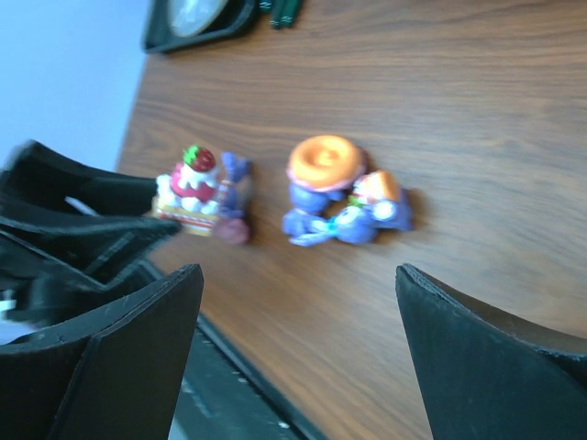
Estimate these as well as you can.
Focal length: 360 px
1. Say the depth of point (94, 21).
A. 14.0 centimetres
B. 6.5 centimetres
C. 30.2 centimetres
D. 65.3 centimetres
D
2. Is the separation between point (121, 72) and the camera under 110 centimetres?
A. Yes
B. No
A
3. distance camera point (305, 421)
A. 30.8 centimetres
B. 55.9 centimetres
A
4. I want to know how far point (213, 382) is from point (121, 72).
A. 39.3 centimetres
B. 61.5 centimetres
B
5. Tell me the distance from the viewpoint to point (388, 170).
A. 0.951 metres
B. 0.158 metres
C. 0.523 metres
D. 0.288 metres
D
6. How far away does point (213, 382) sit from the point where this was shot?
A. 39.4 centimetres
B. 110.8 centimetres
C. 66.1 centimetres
A
